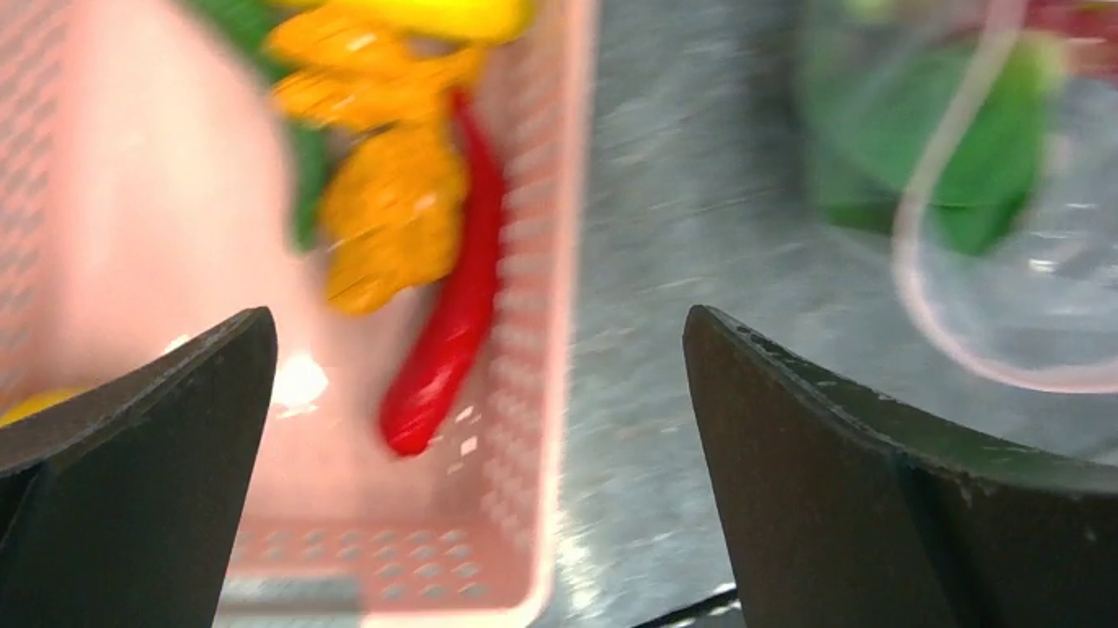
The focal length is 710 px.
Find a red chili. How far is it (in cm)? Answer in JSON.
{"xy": [423, 390], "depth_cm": 29.6}
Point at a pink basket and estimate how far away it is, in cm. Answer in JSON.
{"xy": [100, 237], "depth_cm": 29.6}
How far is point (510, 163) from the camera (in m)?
0.316
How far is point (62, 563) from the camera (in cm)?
7.4
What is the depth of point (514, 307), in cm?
29.1
